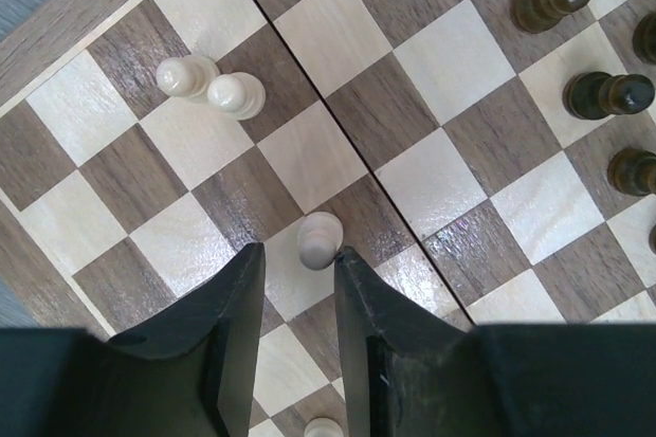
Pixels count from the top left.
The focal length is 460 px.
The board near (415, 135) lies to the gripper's right.
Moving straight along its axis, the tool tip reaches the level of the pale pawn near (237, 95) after 26 millimetres.
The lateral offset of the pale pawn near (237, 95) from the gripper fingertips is 17 millimetres left.
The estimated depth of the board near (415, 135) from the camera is 158 millimetres.
